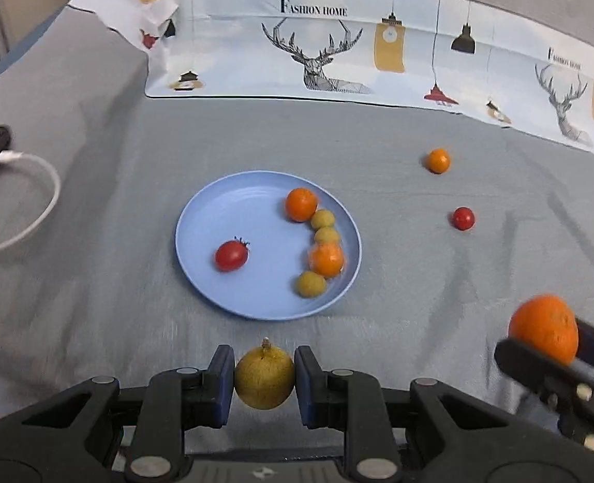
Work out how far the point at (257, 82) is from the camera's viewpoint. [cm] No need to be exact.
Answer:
~63 centimeters
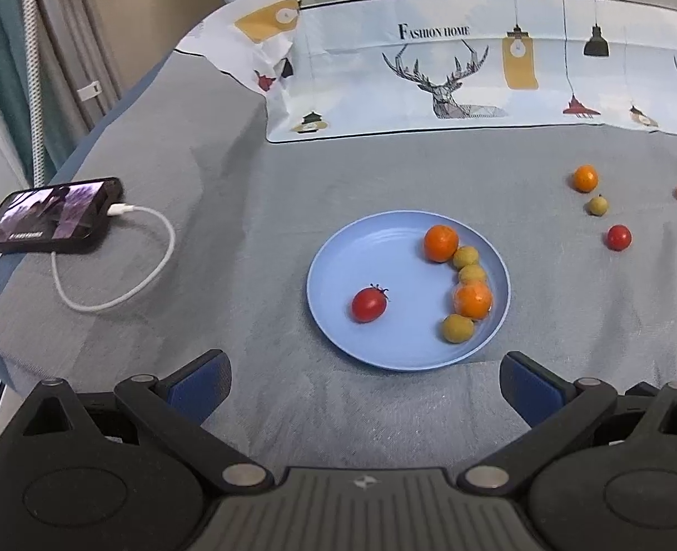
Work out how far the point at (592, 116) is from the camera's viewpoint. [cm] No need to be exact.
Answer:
~58 centimeters
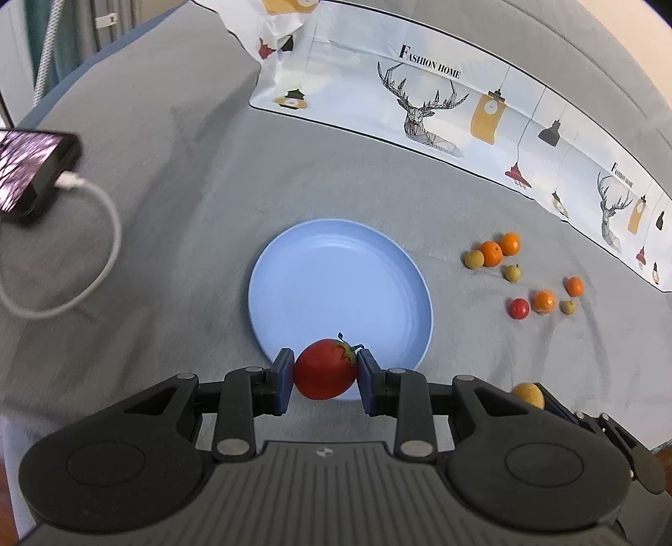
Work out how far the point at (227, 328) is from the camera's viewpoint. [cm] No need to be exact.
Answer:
~29 centimeters
